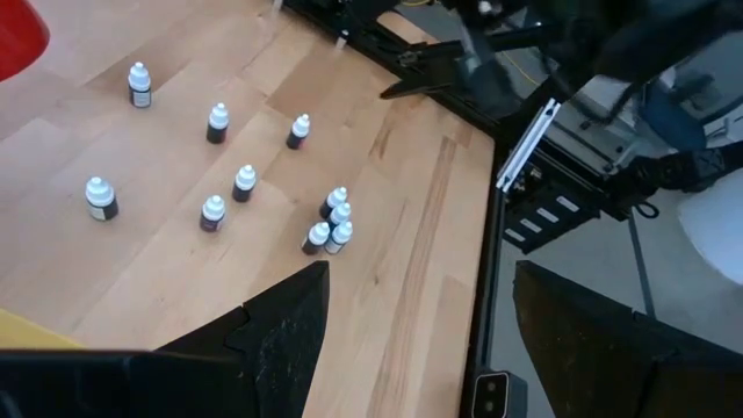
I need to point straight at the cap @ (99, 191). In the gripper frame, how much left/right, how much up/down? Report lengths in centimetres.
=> Move 22.2 centimetres left and 2.6 centimetres down.
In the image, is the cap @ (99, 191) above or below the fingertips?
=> In the image, the cap @ (99, 191) is above the fingertips.
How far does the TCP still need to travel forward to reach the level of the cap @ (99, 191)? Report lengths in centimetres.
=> That'd be 17.6 centimetres.
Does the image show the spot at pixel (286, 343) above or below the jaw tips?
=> The spot at pixel (286, 343) appears below the jaw tips in the image.
